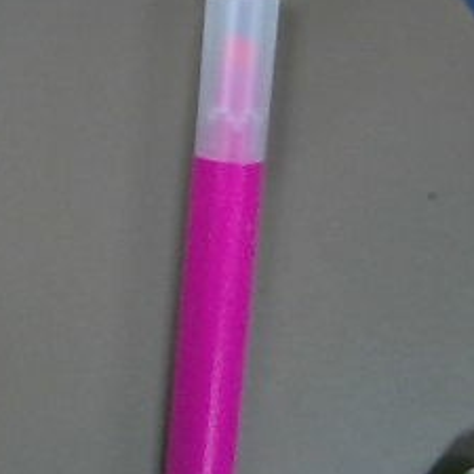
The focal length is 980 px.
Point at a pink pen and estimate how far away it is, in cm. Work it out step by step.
Position in the image: (239, 22)
Endpoints: (182, 286), (252, 292)
Span in the image = √((252 - 182)² + (292 - 286)²) = 70 px
True span ≈ 1.5 cm
Distance from the camera = focal length · true span / span in the image = 980 · 1.5 / 70 = 21.0 cm
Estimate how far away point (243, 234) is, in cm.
21.2
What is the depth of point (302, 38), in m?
0.215
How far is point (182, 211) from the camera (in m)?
0.221
